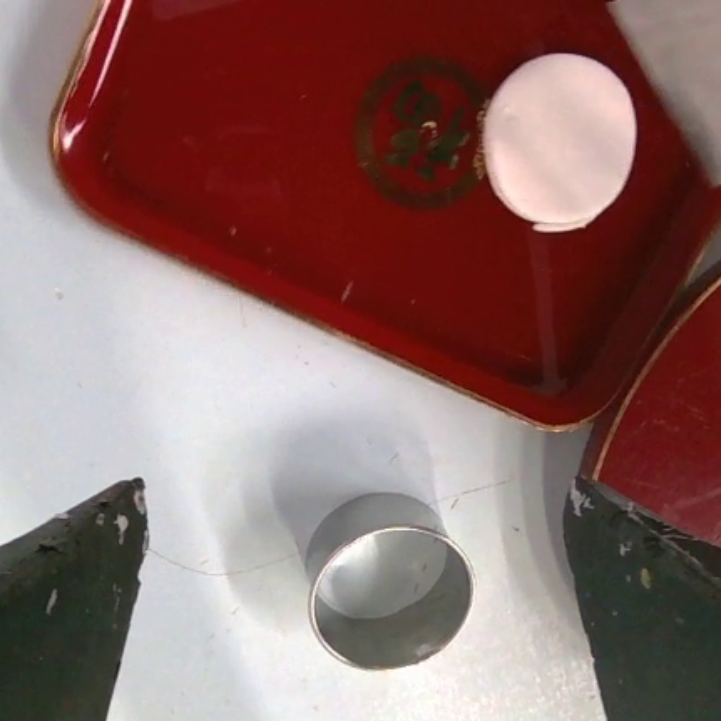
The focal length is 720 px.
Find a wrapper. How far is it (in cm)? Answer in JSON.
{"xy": [559, 138], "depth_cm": 28.2}
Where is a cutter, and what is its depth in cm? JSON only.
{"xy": [392, 577], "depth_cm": 33.6}
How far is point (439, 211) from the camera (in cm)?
28.7
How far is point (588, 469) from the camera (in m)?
0.318
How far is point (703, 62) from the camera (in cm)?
28.6
